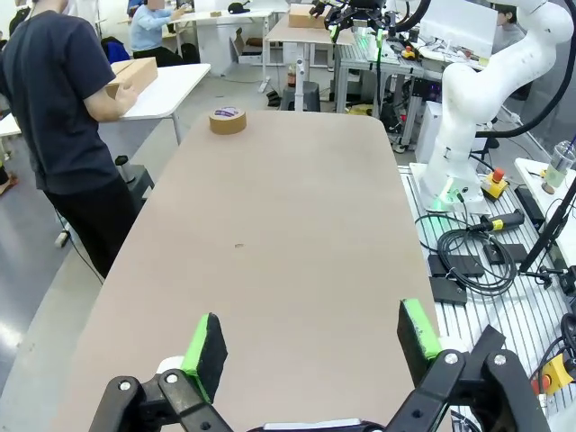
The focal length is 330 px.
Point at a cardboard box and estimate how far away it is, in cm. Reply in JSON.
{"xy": [301, 18], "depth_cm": 214.6}
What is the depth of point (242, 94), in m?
3.406
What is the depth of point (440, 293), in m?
0.681
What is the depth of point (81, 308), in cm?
145.4
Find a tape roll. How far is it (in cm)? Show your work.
Position in the image: (229, 119)
Edges: (210, 121), (246, 121)
Apparent size = 246 − 210 = 36 px
Actual size ≈ 10.5 cm
Distance from the camera = focal length × actual size ÷ apparent size = 330 × 10.5 ÷ 36 = 96.2 cm
